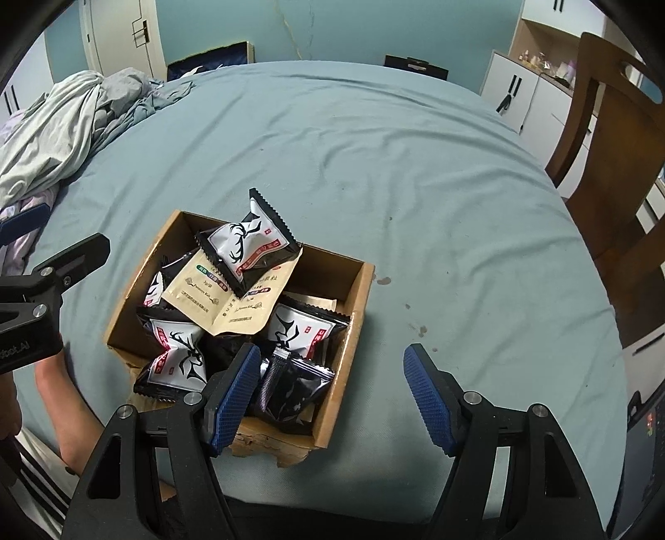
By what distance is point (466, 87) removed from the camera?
1225 mm

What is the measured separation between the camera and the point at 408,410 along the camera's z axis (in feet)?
0.636

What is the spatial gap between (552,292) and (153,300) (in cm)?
44.1

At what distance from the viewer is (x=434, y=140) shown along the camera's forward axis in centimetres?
39.7

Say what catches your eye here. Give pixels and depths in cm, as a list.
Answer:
- blue-sheeted bed (416,187): 32.3 cm
- beige sachet (233,299): 17.7 cm

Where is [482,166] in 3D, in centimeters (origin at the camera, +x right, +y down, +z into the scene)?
(27.0, -20.6, 37.1)

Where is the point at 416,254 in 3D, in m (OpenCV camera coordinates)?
(0.093, -0.030, 0.270)

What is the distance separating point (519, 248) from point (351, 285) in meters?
0.257

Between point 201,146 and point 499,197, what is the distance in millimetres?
506

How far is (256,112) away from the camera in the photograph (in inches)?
16.54

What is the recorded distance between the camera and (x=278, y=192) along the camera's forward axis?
0.304 metres

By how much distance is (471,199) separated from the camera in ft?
1.060

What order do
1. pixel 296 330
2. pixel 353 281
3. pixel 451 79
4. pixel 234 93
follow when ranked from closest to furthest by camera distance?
pixel 296 330 < pixel 353 281 < pixel 234 93 < pixel 451 79

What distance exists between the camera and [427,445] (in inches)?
6.99

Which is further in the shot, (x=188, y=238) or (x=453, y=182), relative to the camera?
(x=453, y=182)

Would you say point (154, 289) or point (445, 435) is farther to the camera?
point (154, 289)

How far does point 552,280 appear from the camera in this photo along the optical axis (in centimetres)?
26.3

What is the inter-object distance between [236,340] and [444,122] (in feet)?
1.883
